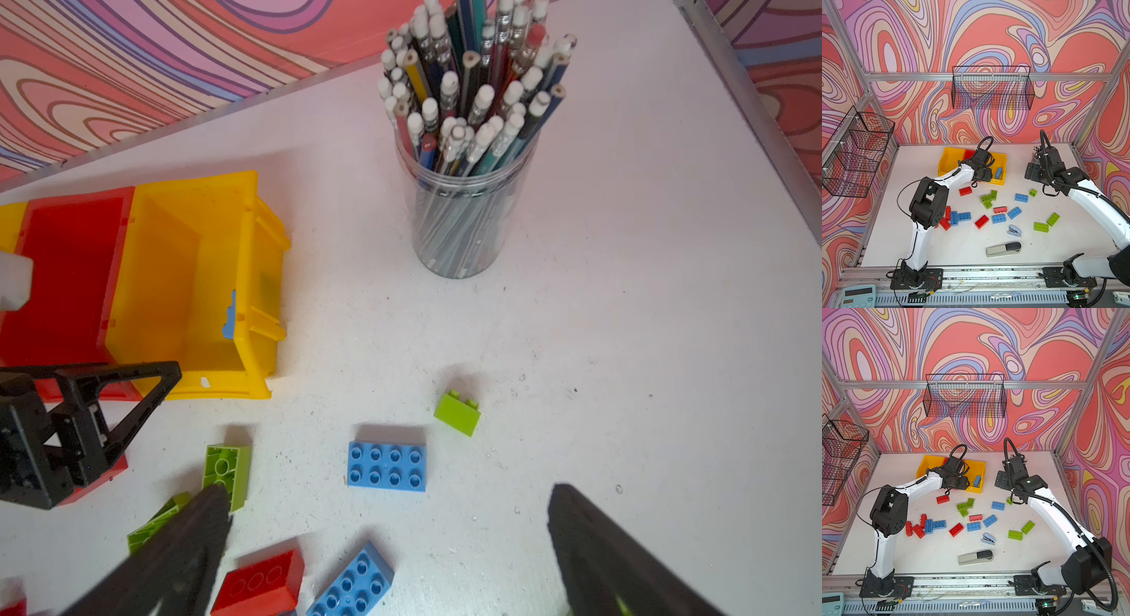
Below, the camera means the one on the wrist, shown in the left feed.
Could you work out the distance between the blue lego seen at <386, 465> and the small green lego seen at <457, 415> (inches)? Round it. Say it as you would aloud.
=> Three inches.
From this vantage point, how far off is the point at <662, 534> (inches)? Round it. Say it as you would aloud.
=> Eleven inches.
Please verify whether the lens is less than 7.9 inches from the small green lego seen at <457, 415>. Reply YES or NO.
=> NO.
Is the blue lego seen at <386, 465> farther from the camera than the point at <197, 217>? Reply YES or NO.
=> NO.
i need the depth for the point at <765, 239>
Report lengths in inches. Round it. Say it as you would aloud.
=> Twelve inches.
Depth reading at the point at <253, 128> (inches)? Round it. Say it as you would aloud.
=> Sixteen inches.
